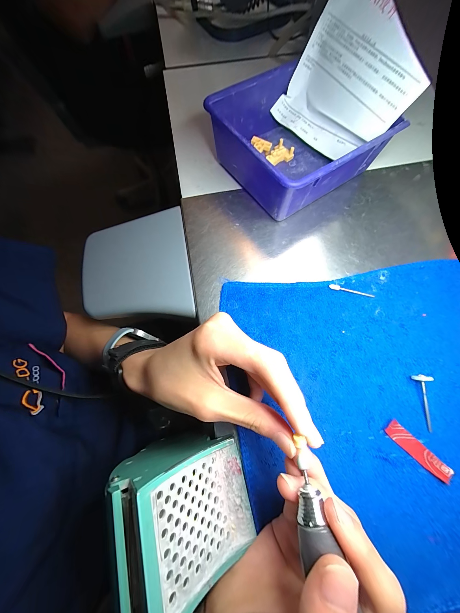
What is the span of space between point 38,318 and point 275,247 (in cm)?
30.8

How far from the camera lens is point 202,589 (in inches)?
5.43

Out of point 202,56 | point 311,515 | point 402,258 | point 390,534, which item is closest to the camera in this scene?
point 311,515

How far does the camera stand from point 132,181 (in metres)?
1.32

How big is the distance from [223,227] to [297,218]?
9.2 centimetres

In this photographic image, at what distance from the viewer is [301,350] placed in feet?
0.71

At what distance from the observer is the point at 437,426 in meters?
0.19

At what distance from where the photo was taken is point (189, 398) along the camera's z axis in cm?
15.5

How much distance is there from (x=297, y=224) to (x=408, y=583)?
324 millimetres

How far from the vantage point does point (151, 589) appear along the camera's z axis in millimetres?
115

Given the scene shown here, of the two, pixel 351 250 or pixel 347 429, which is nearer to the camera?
pixel 347 429

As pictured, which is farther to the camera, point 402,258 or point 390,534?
point 402,258

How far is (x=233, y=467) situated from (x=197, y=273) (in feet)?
0.62

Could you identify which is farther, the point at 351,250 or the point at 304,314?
the point at 351,250

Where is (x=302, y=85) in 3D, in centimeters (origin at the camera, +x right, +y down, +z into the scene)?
(9.2, -28.2, 27.8)

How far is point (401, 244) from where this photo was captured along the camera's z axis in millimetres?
253

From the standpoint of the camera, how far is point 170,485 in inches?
5.88

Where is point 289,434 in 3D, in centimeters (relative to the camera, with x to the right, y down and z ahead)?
(3.7, 8.1, 13.7)

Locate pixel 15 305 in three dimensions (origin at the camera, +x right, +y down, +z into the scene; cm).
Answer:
(-24.6, -0.1, 24.9)

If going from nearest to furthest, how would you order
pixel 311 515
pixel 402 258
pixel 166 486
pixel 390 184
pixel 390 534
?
pixel 311 515
pixel 166 486
pixel 390 534
pixel 402 258
pixel 390 184

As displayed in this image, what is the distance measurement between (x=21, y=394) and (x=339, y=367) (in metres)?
0.30

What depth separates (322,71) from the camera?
0.26 m

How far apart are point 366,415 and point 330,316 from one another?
0.312 ft
